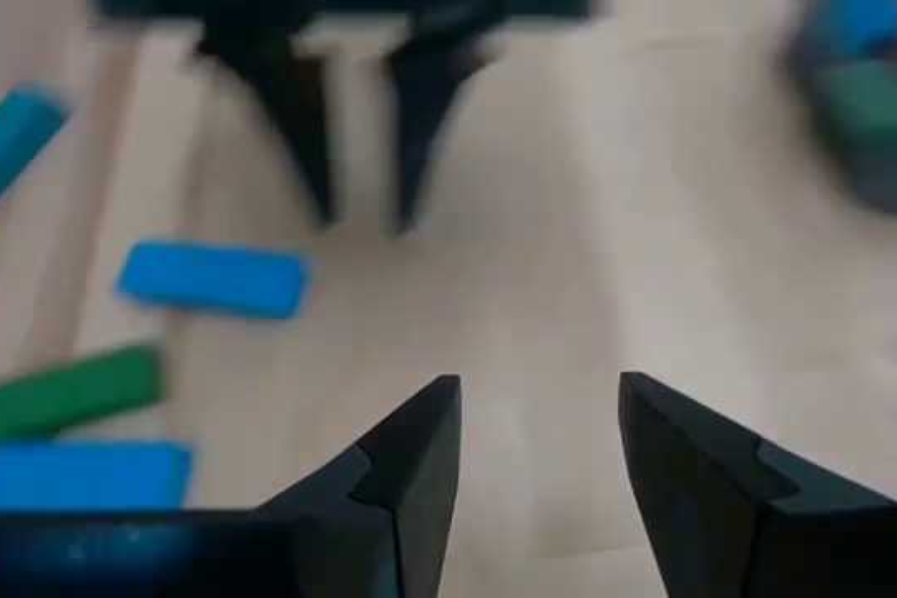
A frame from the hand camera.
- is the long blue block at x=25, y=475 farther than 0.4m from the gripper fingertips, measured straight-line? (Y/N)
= N.
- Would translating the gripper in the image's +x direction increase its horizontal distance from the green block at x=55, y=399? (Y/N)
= Y.
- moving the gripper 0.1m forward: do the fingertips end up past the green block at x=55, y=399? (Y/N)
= Y.
